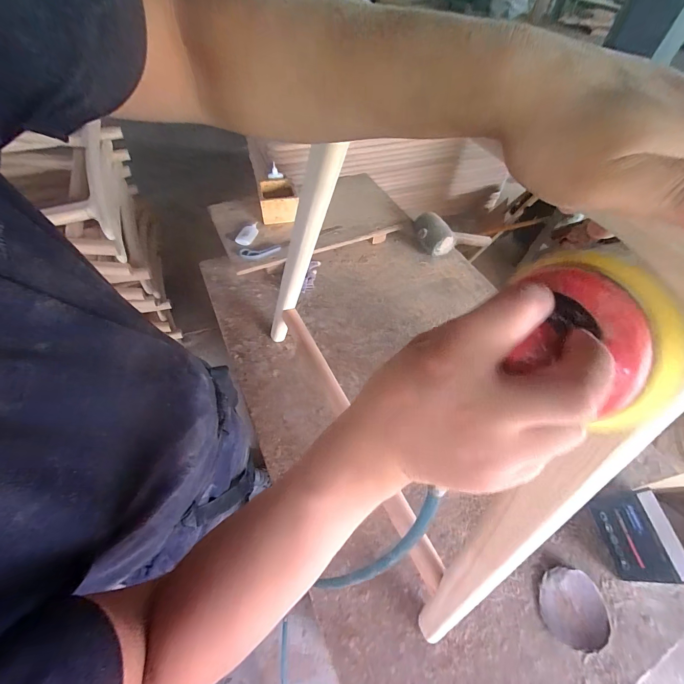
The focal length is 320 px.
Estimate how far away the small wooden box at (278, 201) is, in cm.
101.1
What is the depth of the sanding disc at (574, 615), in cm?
54.1
